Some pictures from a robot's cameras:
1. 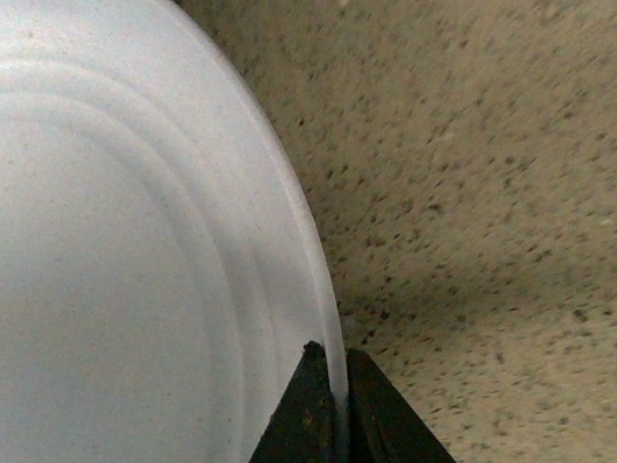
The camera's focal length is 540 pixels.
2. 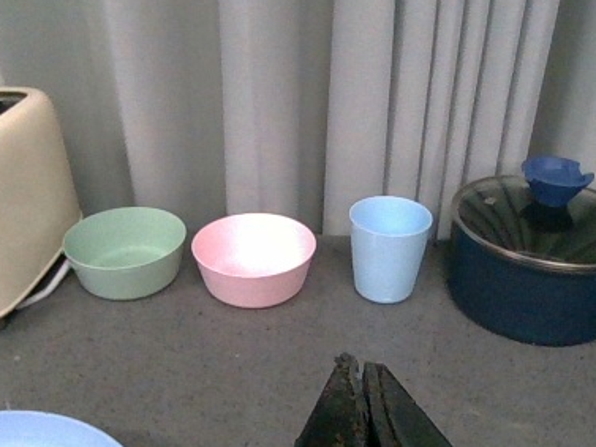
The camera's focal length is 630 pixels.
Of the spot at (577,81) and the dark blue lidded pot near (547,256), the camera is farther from the spot at (577,81).
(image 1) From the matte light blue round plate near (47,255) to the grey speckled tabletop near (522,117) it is 14 cm.
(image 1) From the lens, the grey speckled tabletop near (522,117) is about 16 cm away.
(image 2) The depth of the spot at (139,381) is 48 cm.
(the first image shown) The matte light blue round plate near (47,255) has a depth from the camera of 14 cm.
